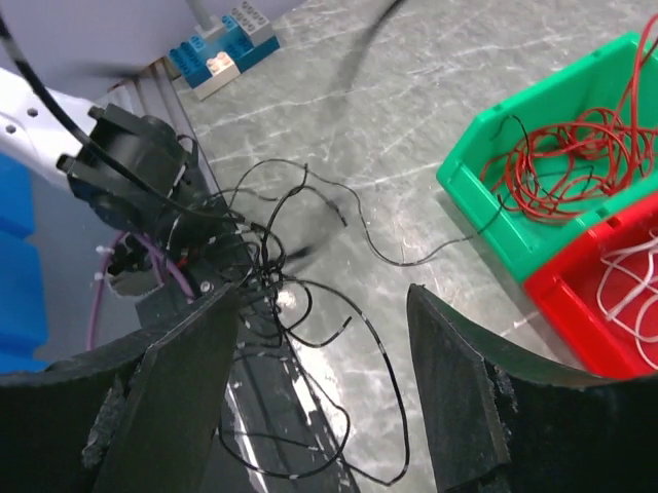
Operator: how far between the surface at (x=421, y=319) and the surface at (x=100, y=345)
Answer in millimetres. Format: JSON
Robot: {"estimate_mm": 390}
Operator: If you measured straight from the surface at (x=304, y=268) to the surface at (x=272, y=108) with a ruler, what would you get, in millimetres? Format: JSON
Robot: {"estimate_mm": 218}
Operator: depth of the surface at (x=238, y=452)
Answer in millimetres. Format: JSON
Robot: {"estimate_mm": 328}
